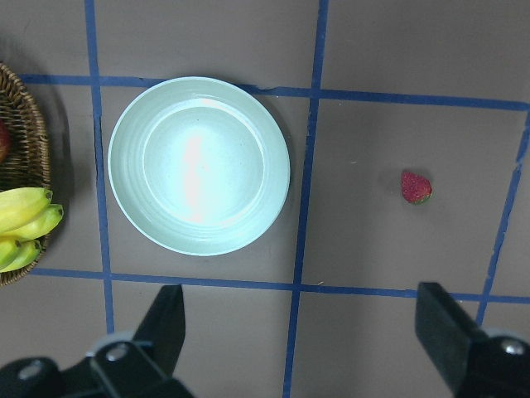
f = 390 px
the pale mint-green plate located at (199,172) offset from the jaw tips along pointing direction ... 28.1 centimetres
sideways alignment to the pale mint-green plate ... Left 9.8 centimetres
